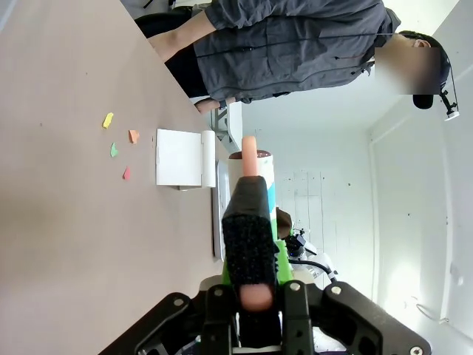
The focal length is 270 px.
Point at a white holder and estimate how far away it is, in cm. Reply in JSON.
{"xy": [185, 153], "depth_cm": 48.7}
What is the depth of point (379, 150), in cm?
355.4
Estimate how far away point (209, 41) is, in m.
0.67
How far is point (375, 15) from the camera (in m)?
0.58
